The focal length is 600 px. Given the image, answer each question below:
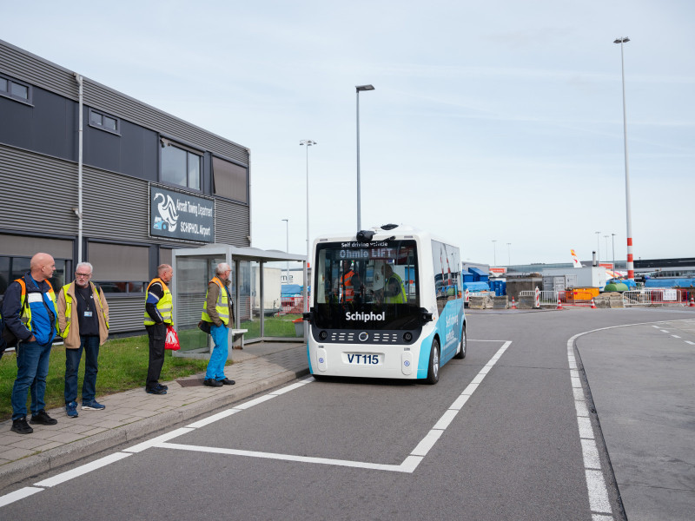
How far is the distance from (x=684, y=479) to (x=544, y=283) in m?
50.9

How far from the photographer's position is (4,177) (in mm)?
13719

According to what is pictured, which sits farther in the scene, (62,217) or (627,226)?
(627,226)

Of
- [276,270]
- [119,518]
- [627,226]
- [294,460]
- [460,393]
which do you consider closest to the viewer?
[119,518]

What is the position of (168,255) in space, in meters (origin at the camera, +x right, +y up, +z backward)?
(-5.65, 0.15, -18.89)

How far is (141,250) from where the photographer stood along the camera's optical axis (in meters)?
17.8

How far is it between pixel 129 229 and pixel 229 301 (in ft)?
30.7

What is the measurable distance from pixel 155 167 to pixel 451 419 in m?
14.2

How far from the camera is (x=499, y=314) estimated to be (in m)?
30.6

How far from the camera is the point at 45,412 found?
6430 mm

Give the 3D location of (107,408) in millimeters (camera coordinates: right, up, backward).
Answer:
(-2906, -1792, -7254)

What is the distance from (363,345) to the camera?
926 cm

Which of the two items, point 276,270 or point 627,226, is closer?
point 276,270

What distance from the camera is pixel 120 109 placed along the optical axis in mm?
16969

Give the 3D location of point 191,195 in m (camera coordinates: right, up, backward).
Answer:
(-5.22, 2.17, -20.08)

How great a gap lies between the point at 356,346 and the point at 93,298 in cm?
394

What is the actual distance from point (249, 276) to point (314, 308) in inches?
204

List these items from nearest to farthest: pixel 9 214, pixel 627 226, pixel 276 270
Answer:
1. pixel 9 214
2. pixel 276 270
3. pixel 627 226

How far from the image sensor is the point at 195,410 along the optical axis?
287 inches

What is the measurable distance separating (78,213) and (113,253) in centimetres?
164

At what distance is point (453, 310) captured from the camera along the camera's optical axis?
11.5 metres

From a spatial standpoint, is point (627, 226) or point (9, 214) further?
point (627, 226)

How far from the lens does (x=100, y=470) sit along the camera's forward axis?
5191 millimetres
